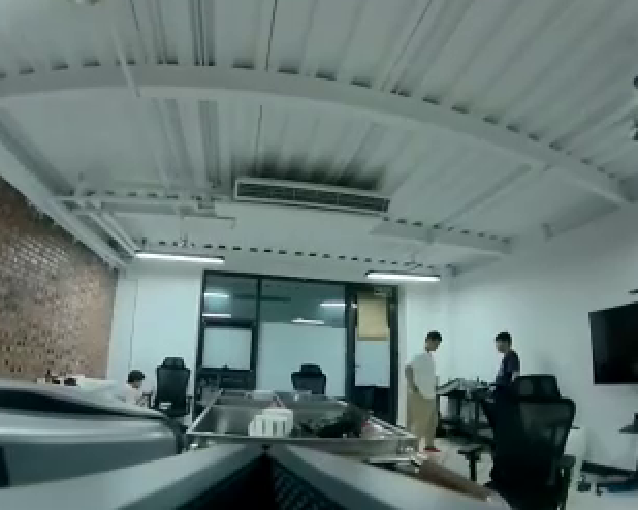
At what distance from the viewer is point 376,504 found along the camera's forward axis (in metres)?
0.071

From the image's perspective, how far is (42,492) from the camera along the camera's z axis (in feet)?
0.164

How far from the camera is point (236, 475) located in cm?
8.9

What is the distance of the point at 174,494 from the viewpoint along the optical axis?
0.221 feet

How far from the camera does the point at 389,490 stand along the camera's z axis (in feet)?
0.257

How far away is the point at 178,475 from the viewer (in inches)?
3.02
